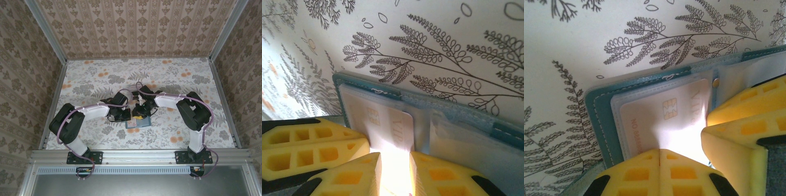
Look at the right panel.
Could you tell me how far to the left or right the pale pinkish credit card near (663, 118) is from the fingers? Right 0.2 cm
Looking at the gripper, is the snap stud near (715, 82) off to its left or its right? Right
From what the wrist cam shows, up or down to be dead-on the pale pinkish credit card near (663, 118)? Up
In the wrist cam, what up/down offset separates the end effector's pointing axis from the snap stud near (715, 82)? Up 3.6 cm
